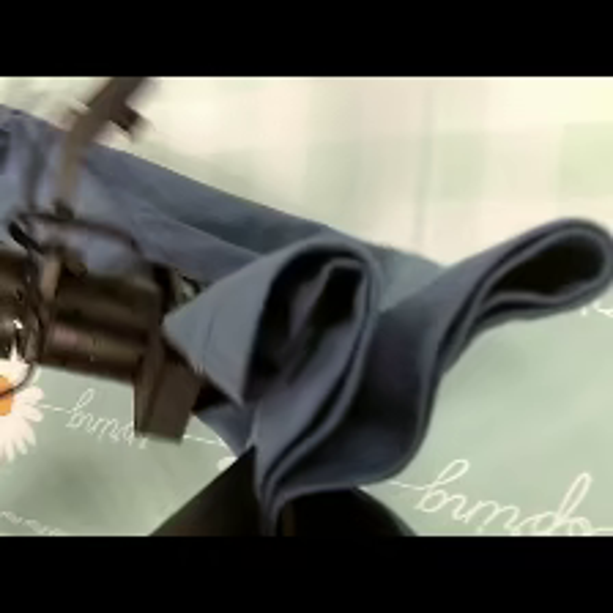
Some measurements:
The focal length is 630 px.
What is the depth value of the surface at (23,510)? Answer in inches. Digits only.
23.4
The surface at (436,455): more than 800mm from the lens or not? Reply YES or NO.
NO
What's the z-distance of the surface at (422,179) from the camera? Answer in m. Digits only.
0.382
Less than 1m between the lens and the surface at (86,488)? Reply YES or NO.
YES
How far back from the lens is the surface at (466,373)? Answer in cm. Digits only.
37.4
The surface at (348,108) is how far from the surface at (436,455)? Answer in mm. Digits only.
227
